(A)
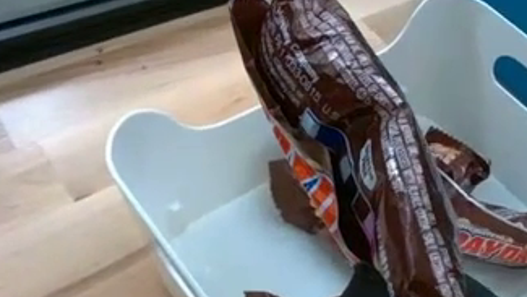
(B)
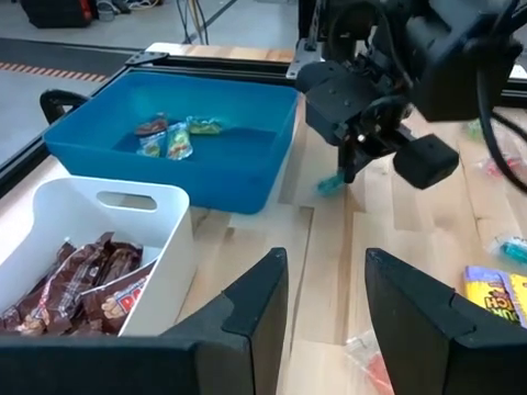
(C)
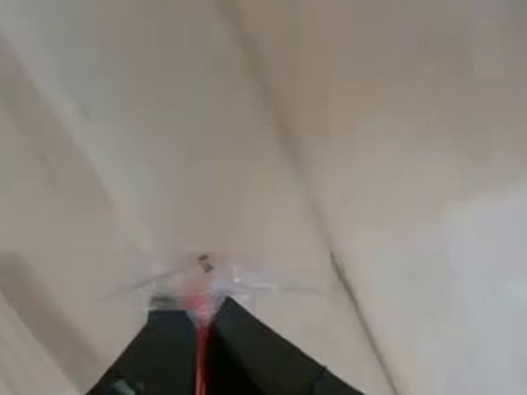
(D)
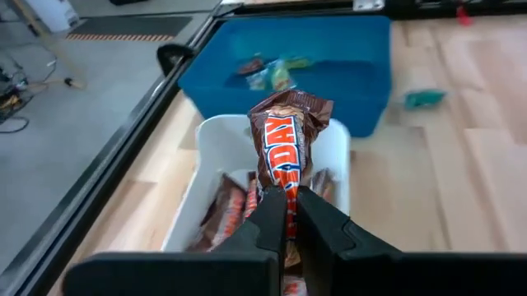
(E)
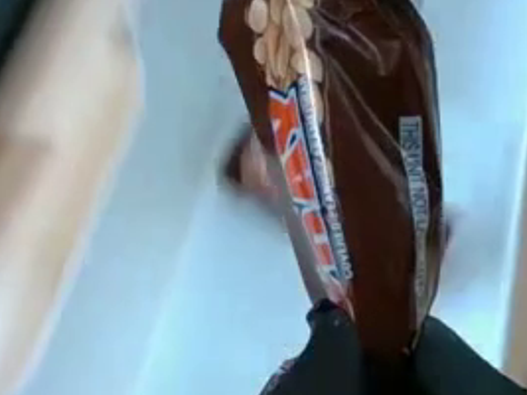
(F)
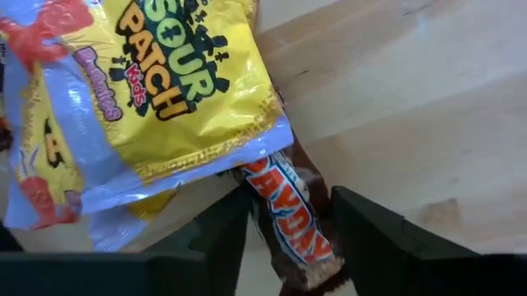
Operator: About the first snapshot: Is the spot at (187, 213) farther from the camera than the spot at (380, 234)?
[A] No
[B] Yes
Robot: B
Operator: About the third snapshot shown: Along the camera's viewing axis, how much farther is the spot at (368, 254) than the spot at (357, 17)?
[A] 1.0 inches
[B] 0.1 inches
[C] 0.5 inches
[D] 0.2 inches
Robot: A
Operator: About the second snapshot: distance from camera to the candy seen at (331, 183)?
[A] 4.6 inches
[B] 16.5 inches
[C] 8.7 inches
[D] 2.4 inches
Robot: B
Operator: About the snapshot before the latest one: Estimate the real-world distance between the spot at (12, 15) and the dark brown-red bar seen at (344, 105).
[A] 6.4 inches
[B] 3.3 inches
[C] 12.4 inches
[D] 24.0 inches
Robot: C
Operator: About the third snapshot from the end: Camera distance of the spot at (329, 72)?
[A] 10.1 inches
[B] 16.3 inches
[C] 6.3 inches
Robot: B
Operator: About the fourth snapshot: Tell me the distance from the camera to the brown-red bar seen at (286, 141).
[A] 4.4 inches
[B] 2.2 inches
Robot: A
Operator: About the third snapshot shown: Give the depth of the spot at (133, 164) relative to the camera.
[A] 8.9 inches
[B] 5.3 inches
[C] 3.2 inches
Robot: B
